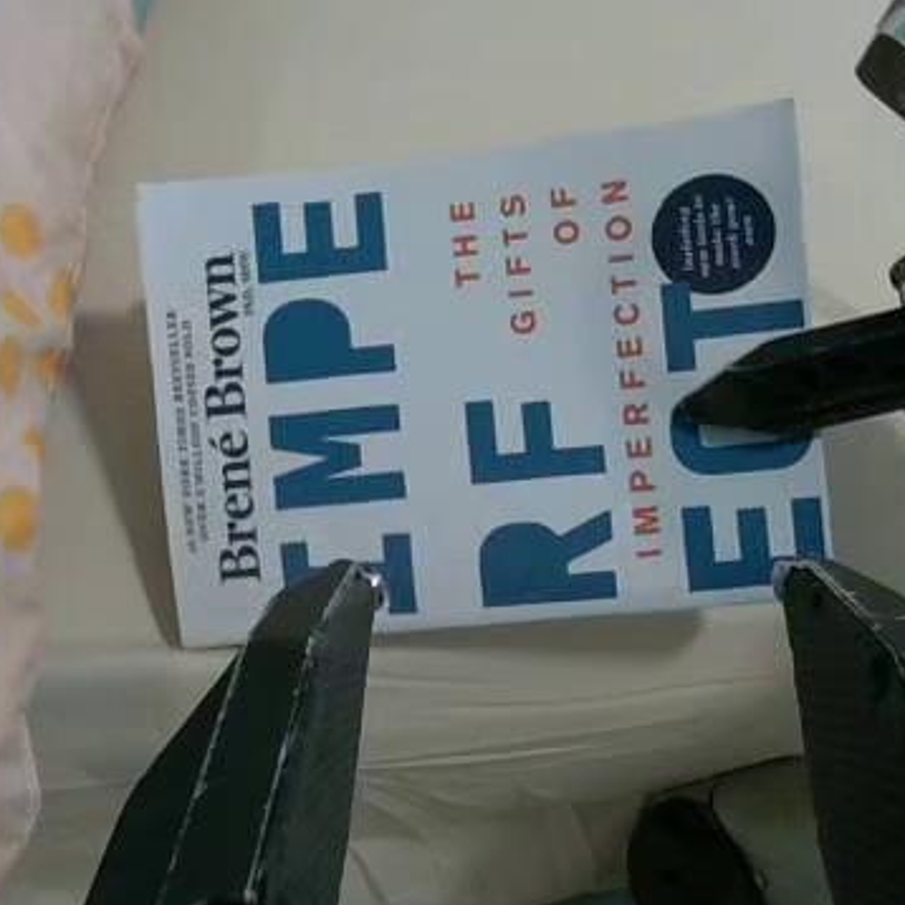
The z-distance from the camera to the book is 290mm.
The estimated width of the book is 163mm.
